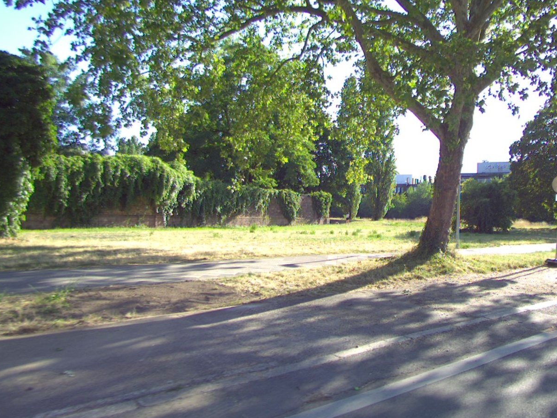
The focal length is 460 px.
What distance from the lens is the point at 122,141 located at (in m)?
40.7

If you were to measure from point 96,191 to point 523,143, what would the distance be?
1653 inches

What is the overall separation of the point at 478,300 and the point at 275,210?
37.7m

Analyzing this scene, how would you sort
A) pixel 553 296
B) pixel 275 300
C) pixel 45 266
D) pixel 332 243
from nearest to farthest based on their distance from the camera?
1. pixel 275 300
2. pixel 553 296
3. pixel 45 266
4. pixel 332 243

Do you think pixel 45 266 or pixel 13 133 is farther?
pixel 13 133

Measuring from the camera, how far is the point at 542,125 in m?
48.1

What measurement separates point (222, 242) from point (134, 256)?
6.06 meters

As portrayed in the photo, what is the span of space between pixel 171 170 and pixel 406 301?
89.6 feet

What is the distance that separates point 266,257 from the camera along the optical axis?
43.3 feet

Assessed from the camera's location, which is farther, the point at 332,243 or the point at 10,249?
the point at 332,243

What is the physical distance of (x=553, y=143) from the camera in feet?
149

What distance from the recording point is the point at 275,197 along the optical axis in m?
45.4

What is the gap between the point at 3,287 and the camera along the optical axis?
26.5ft

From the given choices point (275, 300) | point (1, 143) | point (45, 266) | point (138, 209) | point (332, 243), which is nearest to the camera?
point (275, 300)

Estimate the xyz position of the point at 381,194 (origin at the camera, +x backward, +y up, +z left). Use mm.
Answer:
(-71078, 2109, -16218)

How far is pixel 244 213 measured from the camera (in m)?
41.9

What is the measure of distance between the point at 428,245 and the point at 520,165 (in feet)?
142

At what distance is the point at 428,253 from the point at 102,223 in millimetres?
23627

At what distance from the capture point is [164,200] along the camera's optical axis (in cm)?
3259

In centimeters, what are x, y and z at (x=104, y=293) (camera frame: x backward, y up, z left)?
(-762, -131, 275)

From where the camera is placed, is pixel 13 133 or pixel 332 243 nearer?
pixel 13 133

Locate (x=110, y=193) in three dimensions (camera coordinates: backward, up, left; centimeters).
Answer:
(-2981, 86, 1031)

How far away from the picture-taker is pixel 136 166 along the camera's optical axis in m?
31.0
